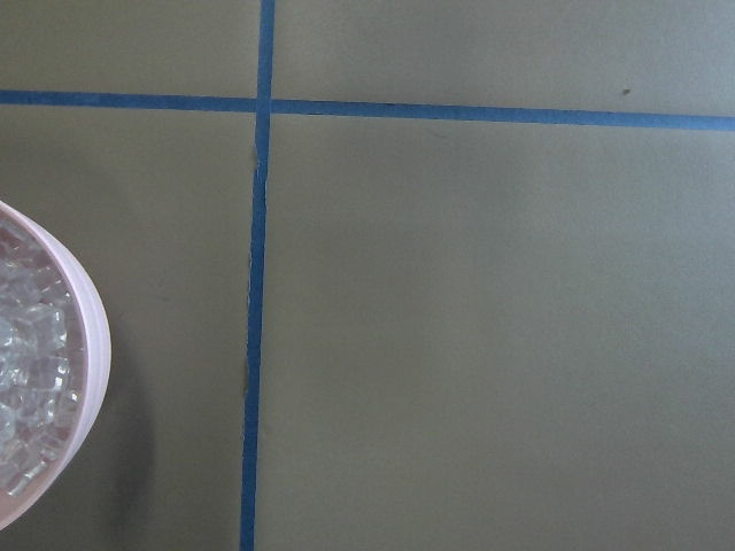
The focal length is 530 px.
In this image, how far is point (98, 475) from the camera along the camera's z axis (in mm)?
367

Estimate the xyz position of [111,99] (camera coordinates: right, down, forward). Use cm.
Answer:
(-18.1, -12.3, 37.4)

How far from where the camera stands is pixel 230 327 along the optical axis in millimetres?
372

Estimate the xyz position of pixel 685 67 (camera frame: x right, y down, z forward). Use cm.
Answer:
(23.0, -15.0, 38.4)

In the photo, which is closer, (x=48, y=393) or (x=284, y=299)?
(x=48, y=393)

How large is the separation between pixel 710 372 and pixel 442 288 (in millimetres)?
202

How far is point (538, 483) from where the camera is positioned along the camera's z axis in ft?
1.233

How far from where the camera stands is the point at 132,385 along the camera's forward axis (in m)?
0.369

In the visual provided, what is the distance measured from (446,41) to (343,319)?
0.696ft

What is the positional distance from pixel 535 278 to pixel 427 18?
20.2cm

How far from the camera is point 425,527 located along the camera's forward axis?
37.3cm

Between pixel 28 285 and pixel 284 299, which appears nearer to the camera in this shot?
pixel 28 285

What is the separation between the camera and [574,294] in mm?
380

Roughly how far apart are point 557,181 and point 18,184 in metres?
0.380

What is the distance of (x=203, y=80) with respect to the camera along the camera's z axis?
1.233ft

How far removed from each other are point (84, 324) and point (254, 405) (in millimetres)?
135

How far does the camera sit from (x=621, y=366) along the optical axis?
14.93 inches

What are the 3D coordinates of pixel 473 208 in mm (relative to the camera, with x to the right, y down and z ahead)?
(75, -47, 379)

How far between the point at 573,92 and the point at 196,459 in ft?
1.224

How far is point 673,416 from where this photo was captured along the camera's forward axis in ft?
1.245

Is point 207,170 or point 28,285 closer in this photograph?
point 28,285
